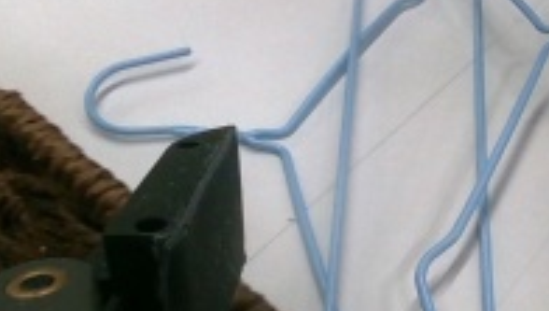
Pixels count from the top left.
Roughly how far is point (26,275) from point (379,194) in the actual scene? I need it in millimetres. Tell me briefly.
The distance separating point (26,275) and point (379,194) is roughly 210 millimeters.
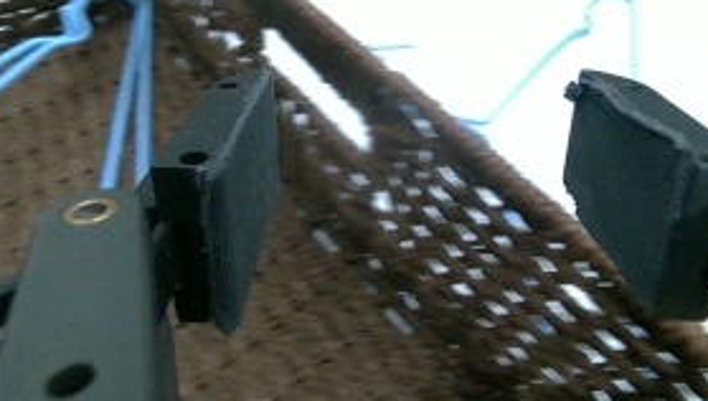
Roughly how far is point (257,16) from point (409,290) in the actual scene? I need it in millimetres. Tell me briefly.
The distance separating point (257,16) and point (409,290) is roughly 137 millimeters.
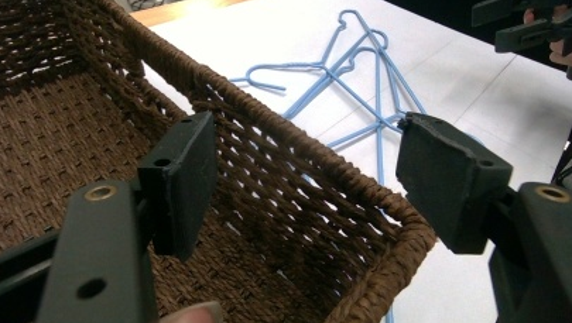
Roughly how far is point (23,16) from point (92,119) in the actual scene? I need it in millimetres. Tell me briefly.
The distance separating point (23,16) and point (92,119) is roughly 114 millimeters.
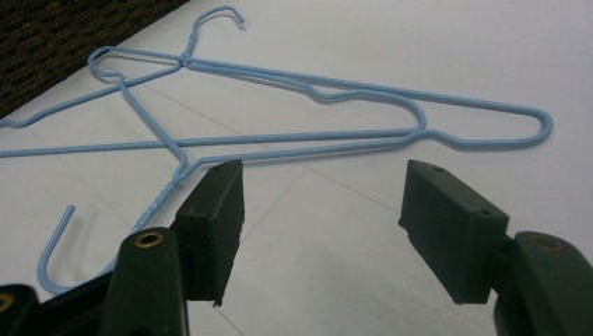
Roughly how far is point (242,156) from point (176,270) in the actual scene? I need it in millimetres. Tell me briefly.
The distance separating point (242,156) and point (176,270) is roughly 148 millimeters.
